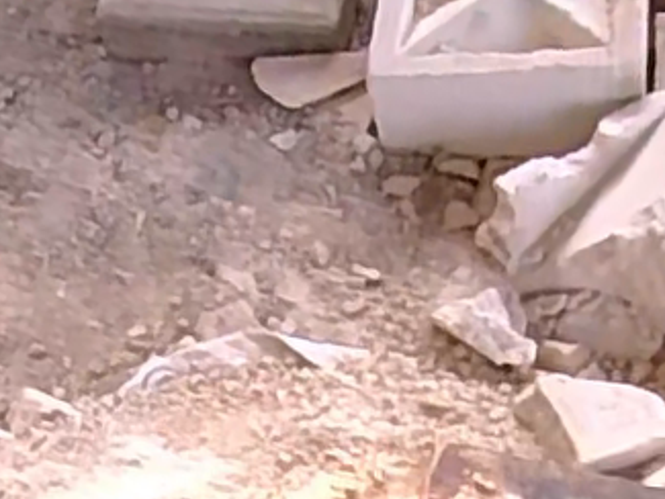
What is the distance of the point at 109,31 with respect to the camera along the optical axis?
1.04m

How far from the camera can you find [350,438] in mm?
736

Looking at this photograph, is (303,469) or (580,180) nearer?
(303,469)

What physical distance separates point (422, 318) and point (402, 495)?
17.9 cm

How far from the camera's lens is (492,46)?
92.7cm

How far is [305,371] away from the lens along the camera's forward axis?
804 mm

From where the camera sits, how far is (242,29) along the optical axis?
1.02 metres

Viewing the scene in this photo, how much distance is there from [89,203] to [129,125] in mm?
93

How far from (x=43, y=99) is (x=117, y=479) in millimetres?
446

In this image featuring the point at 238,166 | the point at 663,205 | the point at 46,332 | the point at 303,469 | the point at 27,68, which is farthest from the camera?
the point at 27,68

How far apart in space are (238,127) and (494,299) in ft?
0.95

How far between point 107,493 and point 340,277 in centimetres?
26.2

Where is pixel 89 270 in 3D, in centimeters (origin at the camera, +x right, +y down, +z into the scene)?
(-18.8, 1.7, 92.0)

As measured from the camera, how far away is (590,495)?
688 mm

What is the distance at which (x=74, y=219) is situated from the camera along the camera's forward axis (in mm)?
948

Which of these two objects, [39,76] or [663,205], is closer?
[663,205]

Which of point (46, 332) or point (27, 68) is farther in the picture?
point (27, 68)

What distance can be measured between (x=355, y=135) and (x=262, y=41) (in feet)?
0.42

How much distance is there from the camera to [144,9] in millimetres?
1026

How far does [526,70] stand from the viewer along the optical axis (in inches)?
34.27

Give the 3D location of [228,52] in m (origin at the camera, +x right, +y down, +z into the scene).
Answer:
(-0.090, -0.169, 1.034)

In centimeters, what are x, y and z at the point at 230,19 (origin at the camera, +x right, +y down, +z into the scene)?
(-8.6, -19.3, 101.3)

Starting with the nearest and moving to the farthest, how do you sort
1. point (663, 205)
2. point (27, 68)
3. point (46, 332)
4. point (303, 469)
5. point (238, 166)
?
point (303, 469) < point (663, 205) < point (46, 332) < point (238, 166) < point (27, 68)
